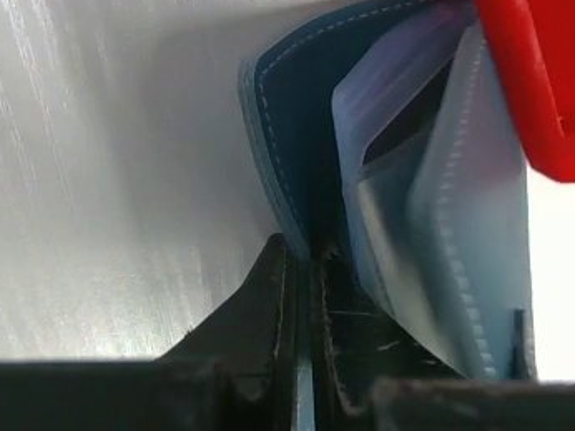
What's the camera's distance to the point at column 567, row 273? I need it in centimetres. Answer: approx. 20.4 centimetres
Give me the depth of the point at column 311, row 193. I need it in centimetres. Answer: approx. 12.7 centimetres
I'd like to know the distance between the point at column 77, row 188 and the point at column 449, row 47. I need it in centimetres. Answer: approx. 7.8 centimetres
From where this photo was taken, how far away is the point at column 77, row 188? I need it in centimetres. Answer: approx. 12.6 centimetres
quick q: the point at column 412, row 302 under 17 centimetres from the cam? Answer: yes
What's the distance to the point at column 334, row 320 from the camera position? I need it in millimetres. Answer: approx. 94 millimetres
